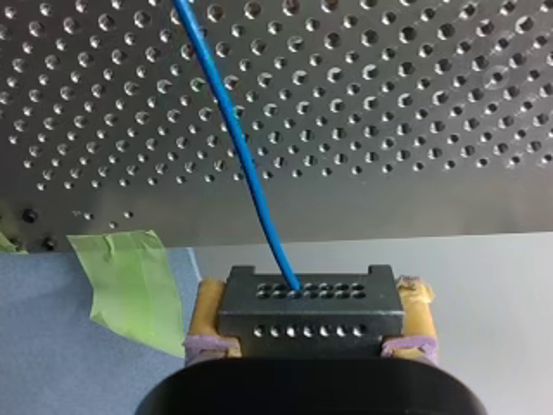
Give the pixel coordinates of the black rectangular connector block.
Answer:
[308, 310]

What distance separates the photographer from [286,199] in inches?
14.33

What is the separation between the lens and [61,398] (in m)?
0.550

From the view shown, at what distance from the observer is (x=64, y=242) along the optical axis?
409 mm

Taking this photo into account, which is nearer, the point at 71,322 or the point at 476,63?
the point at 476,63

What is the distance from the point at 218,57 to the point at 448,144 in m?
0.149

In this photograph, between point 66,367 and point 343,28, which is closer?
point 343,28

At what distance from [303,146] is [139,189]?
121 millimetres

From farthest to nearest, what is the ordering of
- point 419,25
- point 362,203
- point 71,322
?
point 71,322
point 362,203
point 419,25

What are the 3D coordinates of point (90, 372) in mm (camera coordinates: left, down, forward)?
(184, 164, 526)

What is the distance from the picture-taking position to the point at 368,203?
361 mm

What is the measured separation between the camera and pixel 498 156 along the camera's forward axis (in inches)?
12.81

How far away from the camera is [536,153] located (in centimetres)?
32.1

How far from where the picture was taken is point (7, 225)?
0.400 m

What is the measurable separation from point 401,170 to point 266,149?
90mm

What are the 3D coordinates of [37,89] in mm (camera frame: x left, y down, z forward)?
(141, -70, 320)

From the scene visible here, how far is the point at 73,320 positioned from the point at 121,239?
13.0 centimetres

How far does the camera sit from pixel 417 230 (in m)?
0.376
